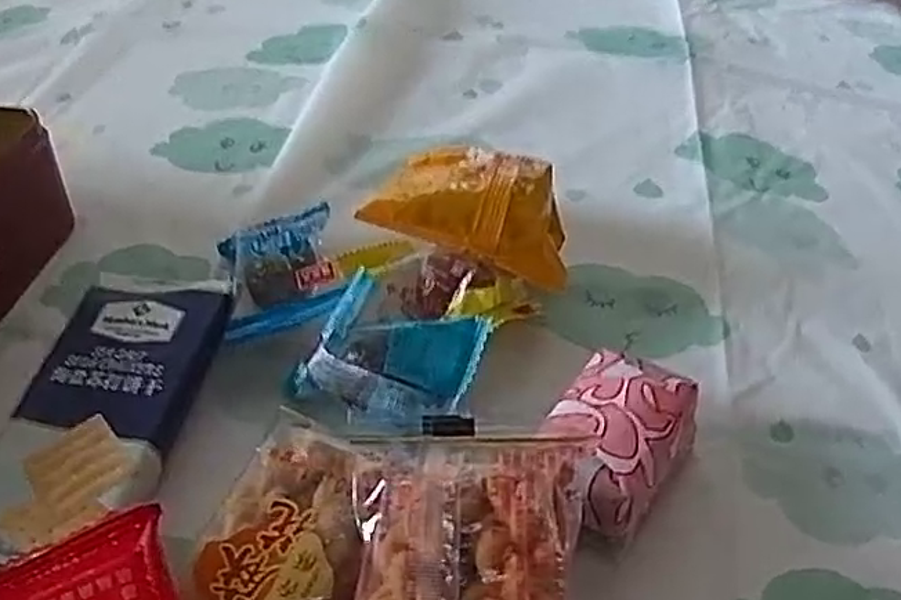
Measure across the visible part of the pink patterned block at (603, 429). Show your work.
Physical size ≈ 3.5 cm
Opposite edges: (559, 400), (670, 474)
Size in the image = √((670 - 559)² + (474 - 400)²) = 133 px
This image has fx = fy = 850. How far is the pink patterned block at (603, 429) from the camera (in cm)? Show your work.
Depth = focal length × physical size / size in the image = 850 × 3.5 / 133 = 22.4 cm
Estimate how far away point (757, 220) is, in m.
0.314
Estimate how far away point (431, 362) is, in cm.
23.0
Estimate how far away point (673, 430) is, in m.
0.217
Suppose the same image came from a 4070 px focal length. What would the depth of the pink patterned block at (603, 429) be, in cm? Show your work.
Depth = focal length × physical size / size in the image = 4070 × 3.5 / 133 = 107.1 cm
